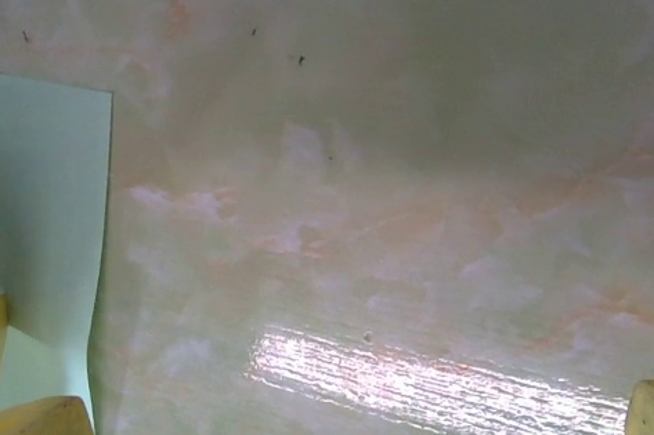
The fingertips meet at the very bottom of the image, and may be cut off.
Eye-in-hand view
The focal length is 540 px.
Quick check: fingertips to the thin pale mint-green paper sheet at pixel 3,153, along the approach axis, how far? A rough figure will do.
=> 0.12 m.
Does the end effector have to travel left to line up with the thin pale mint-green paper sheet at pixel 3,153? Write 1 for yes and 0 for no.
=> 1
